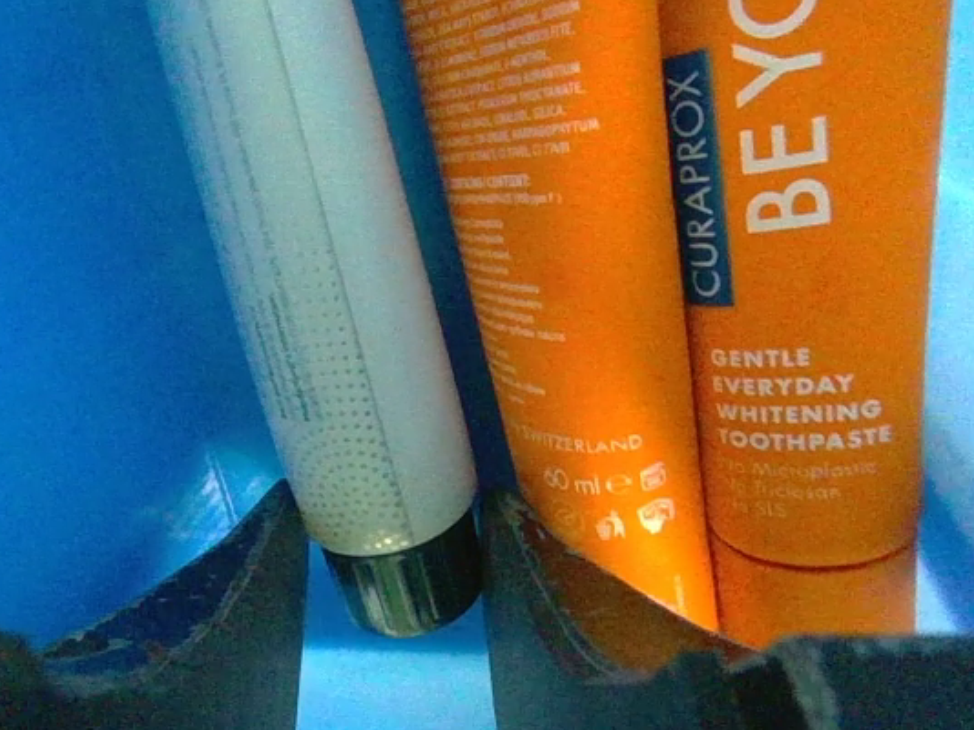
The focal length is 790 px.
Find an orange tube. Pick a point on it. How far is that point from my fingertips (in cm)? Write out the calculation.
Where the fingertips would meet: at (395, 499), depth ~ 14.9 cm
Orange tube: at (803, 44), depth ~ 8.3 cm
Forward = object depth - fingertip depth = 8.3 - 14.9 = -6.6 cm
Right of the fingertips ~ 4.4 cm
Down from the fingertips ~ -5.6 cm
Straight-line distance = sqrt(forward**2 + right**2 + down**2) = sqrt((-6.6)**2 + 4.4**2 + (-5.6)**2) = 9.7 cm
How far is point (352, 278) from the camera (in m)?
0.11
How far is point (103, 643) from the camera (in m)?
0.08
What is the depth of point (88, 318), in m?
0.14
